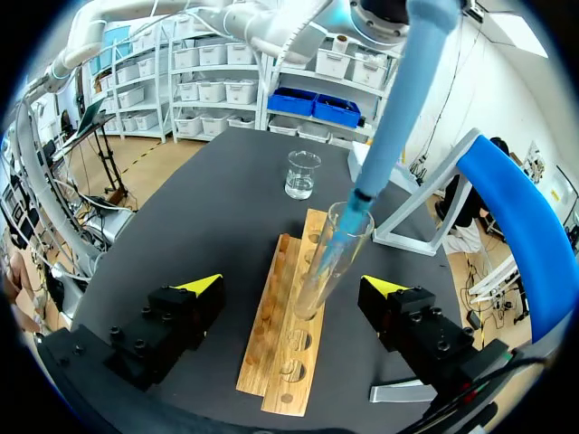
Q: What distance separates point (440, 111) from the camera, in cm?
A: 159.2 cm.
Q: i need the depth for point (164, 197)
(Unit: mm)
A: 341 mm.
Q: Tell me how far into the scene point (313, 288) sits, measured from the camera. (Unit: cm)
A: 11.1 cm.
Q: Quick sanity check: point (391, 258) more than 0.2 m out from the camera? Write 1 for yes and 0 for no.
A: 1
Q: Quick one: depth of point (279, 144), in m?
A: 0.574 m.
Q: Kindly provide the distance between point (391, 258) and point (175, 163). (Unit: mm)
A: 2095 mm.
